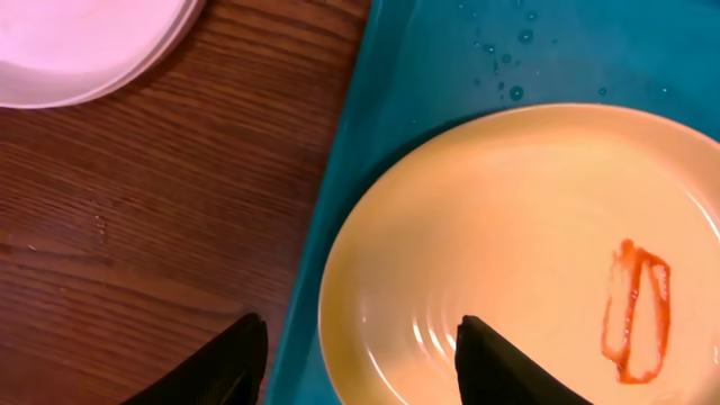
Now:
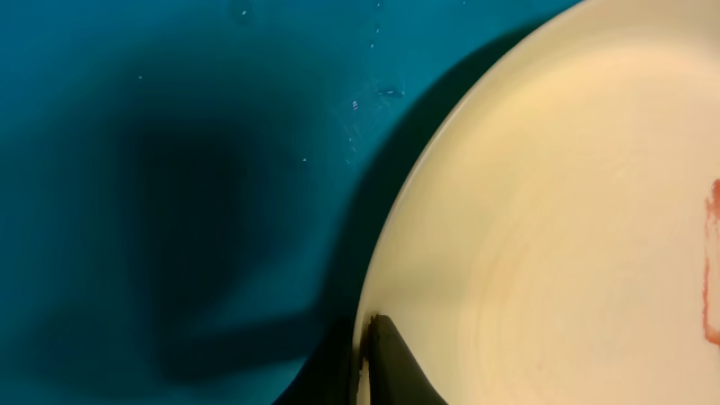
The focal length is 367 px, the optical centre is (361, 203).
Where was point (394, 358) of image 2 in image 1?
on the gripper
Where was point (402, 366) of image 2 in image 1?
on the gripper
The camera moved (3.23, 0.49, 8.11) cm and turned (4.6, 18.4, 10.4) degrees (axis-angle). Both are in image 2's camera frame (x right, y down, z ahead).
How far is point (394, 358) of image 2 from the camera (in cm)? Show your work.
Match in image 1: it moves with the camera, so can't triangulate
Estimated depth ~ 6.9 cm
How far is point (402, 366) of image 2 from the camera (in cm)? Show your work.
Match in image 1: it moves with the camera, so can't triangulate
Estimated depth ~ 6.6 cm
